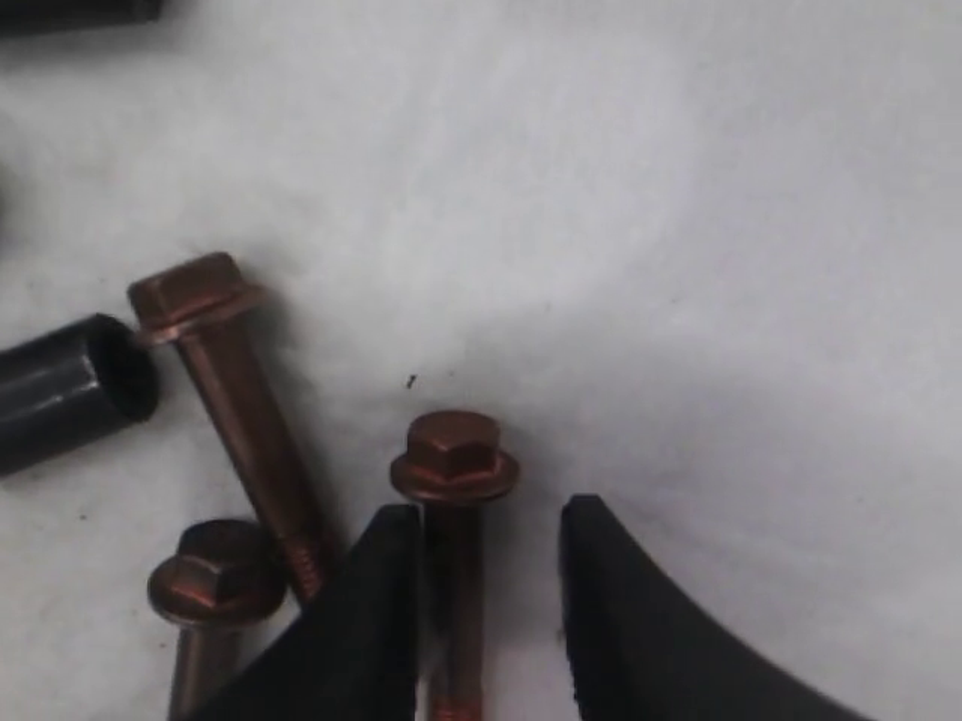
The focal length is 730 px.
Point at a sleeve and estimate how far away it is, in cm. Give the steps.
Position in the image: (68, 391)
Opposite edges: (43, 335), (87, 444)
Apparent size = sqrt((87 - 43)^2 + (444 - 335)^2) = 118 px
True size: about 1.6 cm
Depth = focal length * true size / apparent size = 730 * 1.6 / 118 = 9.9 cm
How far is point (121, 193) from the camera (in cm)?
11.3
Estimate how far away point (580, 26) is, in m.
0.11
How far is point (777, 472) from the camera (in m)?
0.13
